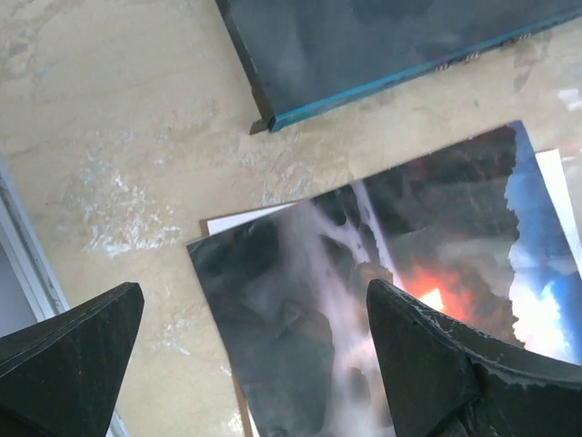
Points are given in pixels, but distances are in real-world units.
Now find how far the spot at <278, 143> is from the spot at <24, 277>.
277 mm
how far away is the spot at <274, 360> from the spot at <373, 160>
229 mm
How far do you reckon the spot at <415, 139> is from the spot at <215, 391>?
331 mm
Guess how far the spot at <274, 360> is from the lens.
382 mm
How far is the spot at <278, 143> from where the picture was taken?
399 mm
How far away does the spot at <24, 277> sit from the point where this was shot?
355 mm
Report the depth value at the spot at <342, 117>.
414 mm
camera to the spot at <415, 139> distance pls
429 mm
